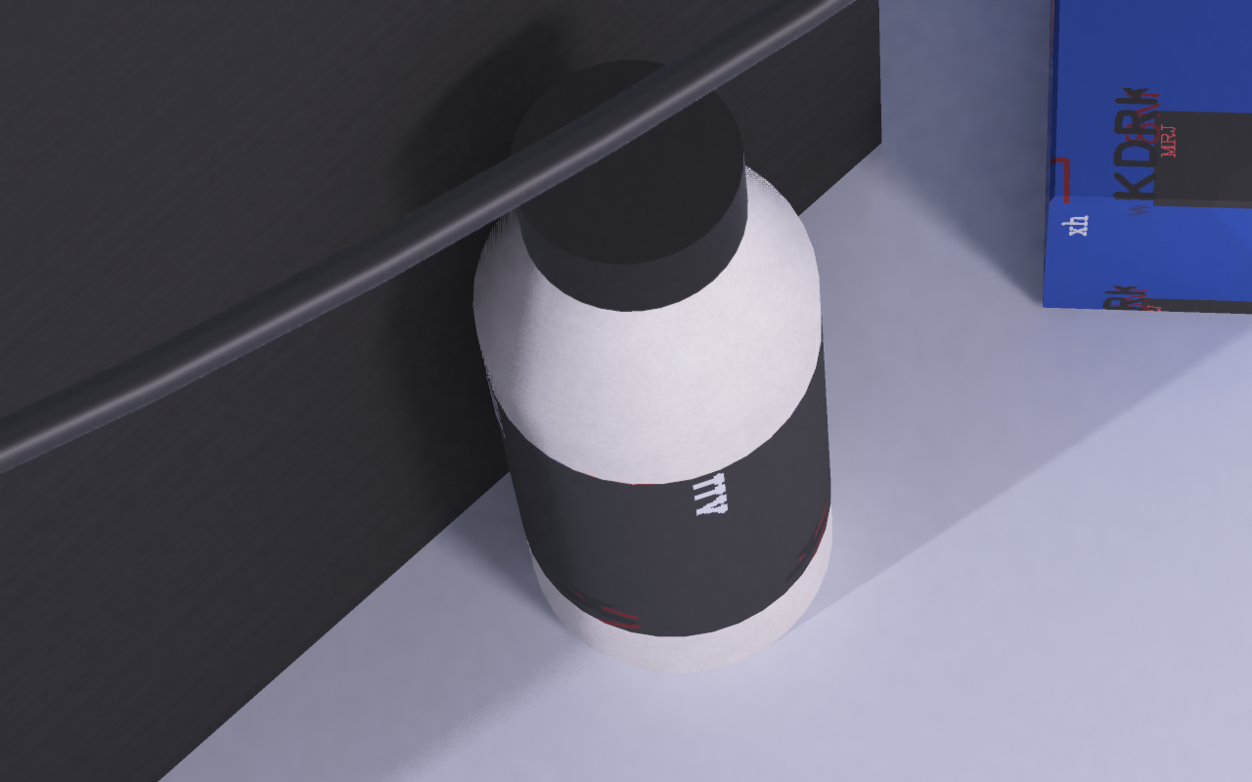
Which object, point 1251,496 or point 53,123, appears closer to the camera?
point 53,123

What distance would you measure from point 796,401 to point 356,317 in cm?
6.2

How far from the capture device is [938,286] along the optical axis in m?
0.58

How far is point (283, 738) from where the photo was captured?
559 mm

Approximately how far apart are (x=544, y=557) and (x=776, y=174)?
7.6cm

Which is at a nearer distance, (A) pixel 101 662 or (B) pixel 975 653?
(A) pixel 101 662

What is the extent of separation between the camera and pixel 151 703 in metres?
0.54

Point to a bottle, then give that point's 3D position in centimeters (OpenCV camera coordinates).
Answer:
(660, 387), at (0.5, 0.0, 47.9)

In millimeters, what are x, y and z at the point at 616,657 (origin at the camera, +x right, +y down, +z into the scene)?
(-1, 41, 559)

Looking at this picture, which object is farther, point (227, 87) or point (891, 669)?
point (891, 669)

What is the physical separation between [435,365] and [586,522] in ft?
0.12

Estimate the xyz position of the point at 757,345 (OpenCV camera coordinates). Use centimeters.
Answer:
(1.7, -0.6, 48.3)

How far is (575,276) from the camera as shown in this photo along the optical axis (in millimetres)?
464

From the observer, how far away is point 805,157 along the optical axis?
1.898 ft

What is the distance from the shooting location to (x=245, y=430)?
50.0cm

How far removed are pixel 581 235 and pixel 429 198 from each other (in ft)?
0.13

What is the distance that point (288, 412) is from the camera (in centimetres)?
50.6

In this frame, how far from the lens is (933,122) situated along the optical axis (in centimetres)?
59.8
